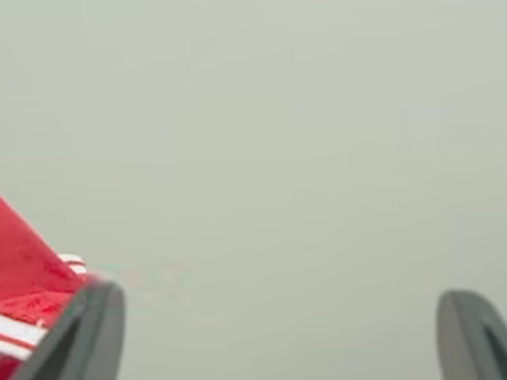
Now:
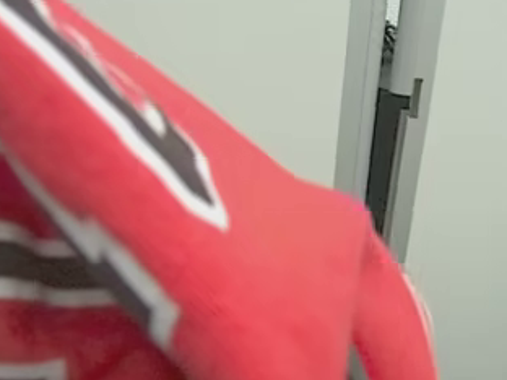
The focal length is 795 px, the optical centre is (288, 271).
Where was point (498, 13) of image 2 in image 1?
out of view
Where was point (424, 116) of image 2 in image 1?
out of view
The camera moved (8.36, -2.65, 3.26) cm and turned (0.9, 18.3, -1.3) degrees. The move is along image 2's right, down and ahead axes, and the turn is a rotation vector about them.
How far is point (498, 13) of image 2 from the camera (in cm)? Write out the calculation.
In image 1: out of view, so can't triangulate
Depth ≈ 66.0 cm
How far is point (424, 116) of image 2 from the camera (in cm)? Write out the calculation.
In image 1: out of view, so can't triangulate
Depth ≈ 68.8 cm
